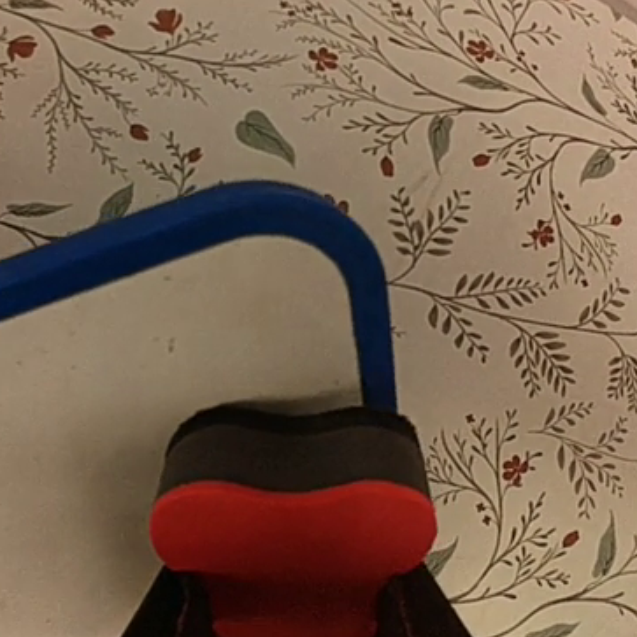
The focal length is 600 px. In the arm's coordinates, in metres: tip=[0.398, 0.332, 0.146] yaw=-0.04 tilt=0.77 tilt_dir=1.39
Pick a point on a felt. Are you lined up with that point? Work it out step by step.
Felt: pixel (292, 443)
Spot straight below the gripper: (293, 548)
Error right in the picture: about -0.003 m
Error up in the picture: about 0.019 m
Picture right, in the arm's axes = (cos(yaw), sin(yaw)) = (cos(-0.04), sin(-0.04)) = (0.999, -0.040)
Picture up, in the arm's axes = (-sin(yaw), cos(yaw)) = (0.040, 0.999)
Move = error right * picture right + error up * picture up = -0.003 * (0.999, -0.040) + 0.019 * (0.040, 0.999) = (-0.002, 0.019) m
Goal = tip + move = (0.398, 0.332) + (-0.002, 0.019) = (0.396, 0.351) m
Distance to move = sqrt((-0.002)^2 + 0.019^2) = 0.019 m
Lined up (within 0.02 m)? 0.019 < 0.02, so yes
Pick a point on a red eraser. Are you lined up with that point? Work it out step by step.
Red eraser: pixel (292, 518)
Spot straight below the gripper: (293, 548)
Error right in the picture: about -0.004 m
Error up in the picture: about 0.010 m
Picture right, in the arm's axes = (cos(yaw), sin(yaw)) = (cos(-0.04), sin(-0.04)) = (0.999, -0.040)
Picture up, in the arm's axes = (-sin(yaw), cos(yaw)) = (0.040, 0.999)
Move = error right * picture right + error up * picture up = -0.004 * (0.999, -0.040) + 0.010 * (0.040, 0.999) = (-0.004, 0.010) m
Goal = tip + move = (0.398, 0.332) + (-0.004, 0.010) = (0.394, 0.342) m
Distance to move = sqrt((-0.004)^2 + 0.010^2) = 0.011 m
Lined up (within 0.02 m)? 0.011 < 0.02, so yes
